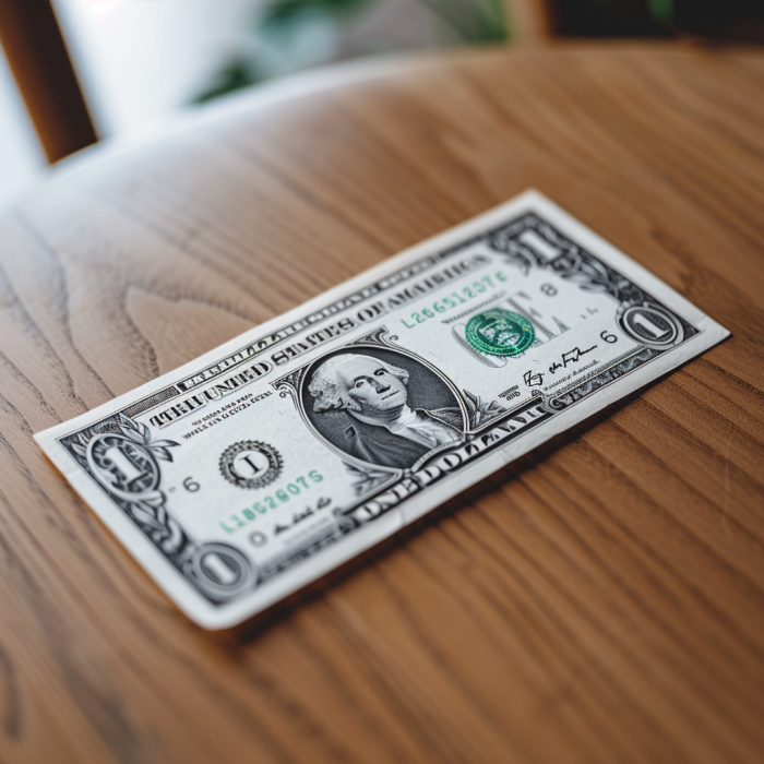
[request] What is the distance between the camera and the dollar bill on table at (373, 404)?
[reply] Somewhere near 267 mm.
